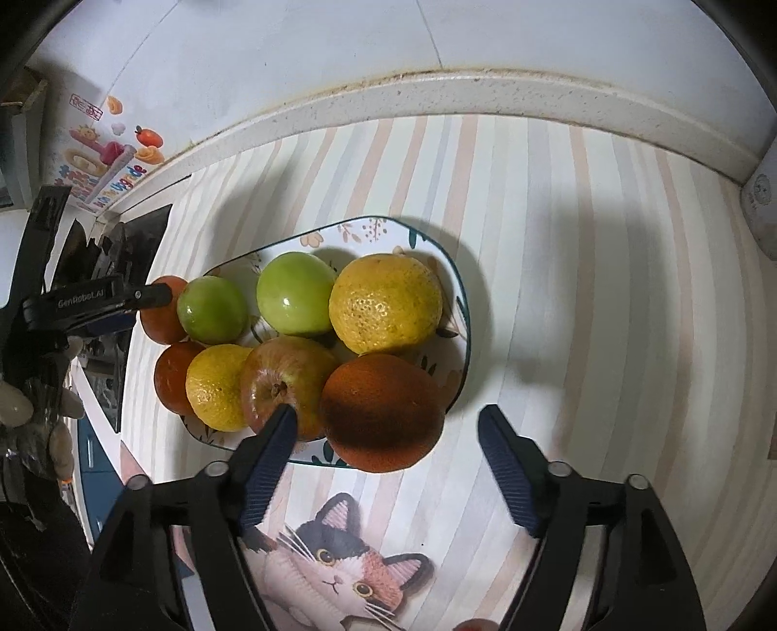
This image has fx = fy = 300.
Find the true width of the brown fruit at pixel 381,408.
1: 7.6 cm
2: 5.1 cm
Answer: 2
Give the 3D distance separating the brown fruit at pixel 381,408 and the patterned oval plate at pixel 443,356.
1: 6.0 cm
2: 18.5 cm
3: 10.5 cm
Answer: 1
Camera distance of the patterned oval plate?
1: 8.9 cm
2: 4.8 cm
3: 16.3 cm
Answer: 3
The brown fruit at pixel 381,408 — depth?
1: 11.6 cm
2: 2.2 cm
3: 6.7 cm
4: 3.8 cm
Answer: 1
